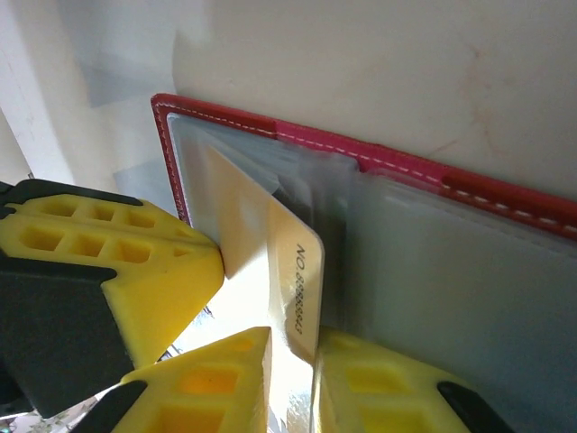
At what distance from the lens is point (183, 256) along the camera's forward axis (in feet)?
0.359

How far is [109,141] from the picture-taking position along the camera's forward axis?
193 millimetres

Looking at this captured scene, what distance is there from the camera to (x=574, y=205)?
4.8 centimetres

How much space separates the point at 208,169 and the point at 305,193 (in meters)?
0.037

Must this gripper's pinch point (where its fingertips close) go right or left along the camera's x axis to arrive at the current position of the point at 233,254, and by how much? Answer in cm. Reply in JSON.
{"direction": "left", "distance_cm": 1.8}

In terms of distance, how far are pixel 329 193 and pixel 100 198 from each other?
3.52 inches

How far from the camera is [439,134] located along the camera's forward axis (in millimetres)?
59

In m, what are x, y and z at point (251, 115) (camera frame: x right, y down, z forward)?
(-0.009, -0.026, 0.091)

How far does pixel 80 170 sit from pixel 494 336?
30.5 centimetres

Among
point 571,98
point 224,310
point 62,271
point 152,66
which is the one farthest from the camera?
point 224,310

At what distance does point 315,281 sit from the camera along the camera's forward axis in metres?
0.074

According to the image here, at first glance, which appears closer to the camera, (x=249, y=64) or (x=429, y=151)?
(x=429, y=151)

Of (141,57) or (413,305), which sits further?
(141,57)

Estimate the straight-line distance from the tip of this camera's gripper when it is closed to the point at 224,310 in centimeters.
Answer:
6.5

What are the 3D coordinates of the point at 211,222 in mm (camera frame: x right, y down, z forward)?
(-25, 2, 116)

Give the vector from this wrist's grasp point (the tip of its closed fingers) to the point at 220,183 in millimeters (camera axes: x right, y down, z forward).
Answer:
(-20, -43, 5)

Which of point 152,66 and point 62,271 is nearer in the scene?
point 62,271

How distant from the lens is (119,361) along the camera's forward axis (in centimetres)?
10.2

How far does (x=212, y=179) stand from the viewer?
102mm

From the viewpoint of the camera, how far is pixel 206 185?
108 mm

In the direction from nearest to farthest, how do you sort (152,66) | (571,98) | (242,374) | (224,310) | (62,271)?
(571,98) < (242,374) < (62,271) < (152,66) < (224,310)

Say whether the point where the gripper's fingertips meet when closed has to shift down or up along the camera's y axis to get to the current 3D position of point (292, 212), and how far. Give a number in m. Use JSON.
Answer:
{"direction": "up", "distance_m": 0.035}

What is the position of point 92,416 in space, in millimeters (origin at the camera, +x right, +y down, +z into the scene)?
(-30, 31, 54)

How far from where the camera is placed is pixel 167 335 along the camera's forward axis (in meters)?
0.108

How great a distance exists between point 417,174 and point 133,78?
0.121 m

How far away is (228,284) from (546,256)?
0.320ft

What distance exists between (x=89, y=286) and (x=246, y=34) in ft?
0.239
